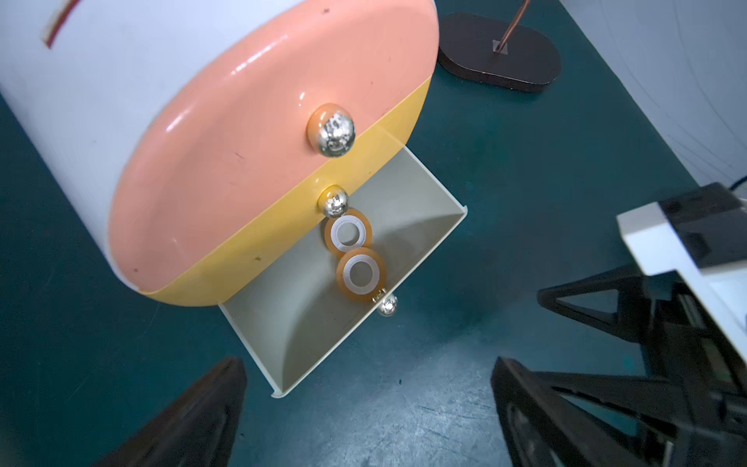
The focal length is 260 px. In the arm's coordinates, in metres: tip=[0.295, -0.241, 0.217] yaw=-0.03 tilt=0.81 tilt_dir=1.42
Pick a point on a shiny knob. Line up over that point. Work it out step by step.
Shiny knob: at (330, 129)
Spot straight below the gripper: (347, 341)
Error right in the image: about -0.018 m
Error up in the image: about 0.092 m
Image right, in the arm's axes = (cos(yaw), sin(yaw)) = (cos(-0.03), sin(-0.03)) = (1.000, -0.030)
Image up, in the arm's axes = (-sin(yaw), cos(yaw)) = (0.030, 1.000)
Move = error right * image right + error up * image up = -0.018 * (1.000, -0.030) + 0.092 * (0.030, 1.000) = (-0.015, 0.093) m
Goal = tip + move = (0.295, -0.241) + (-0.015, 0.093) = (0.280, -0.148) m
Length of the move = sqrt((-0.015)^2 + 0.093^2) = 0.094 m
Lined up before the move (within 0.02 m)? 0.094 >= 0.02, so no
